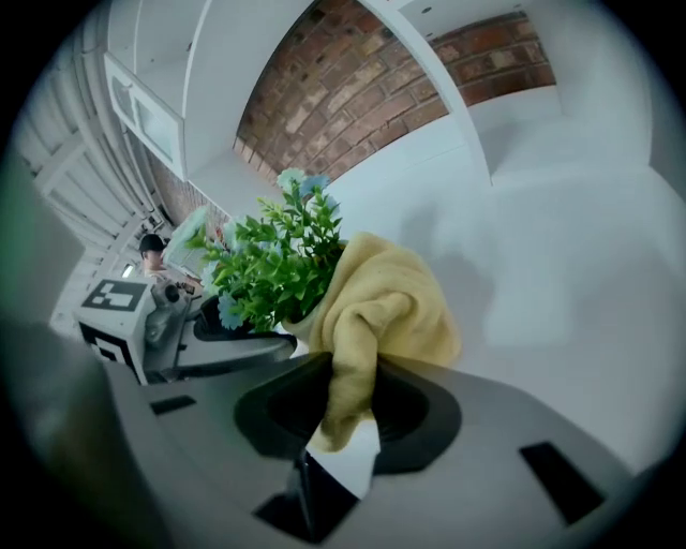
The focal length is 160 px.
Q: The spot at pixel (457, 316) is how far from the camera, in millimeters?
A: approximately 127 millimeters
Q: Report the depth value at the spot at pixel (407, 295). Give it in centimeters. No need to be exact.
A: approximately 11 centimeters
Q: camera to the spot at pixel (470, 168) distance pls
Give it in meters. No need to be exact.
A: approximately 0.19 meters
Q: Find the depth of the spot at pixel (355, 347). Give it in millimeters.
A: approximately 90 millimeters
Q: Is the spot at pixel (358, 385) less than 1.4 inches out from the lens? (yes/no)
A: no
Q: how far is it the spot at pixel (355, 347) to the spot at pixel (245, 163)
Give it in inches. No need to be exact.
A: approximately 34 inches
